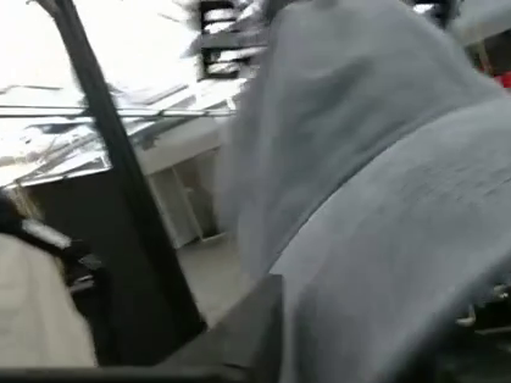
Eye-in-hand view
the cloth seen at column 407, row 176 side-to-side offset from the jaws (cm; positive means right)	+2.0
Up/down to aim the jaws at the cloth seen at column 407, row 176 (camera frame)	up
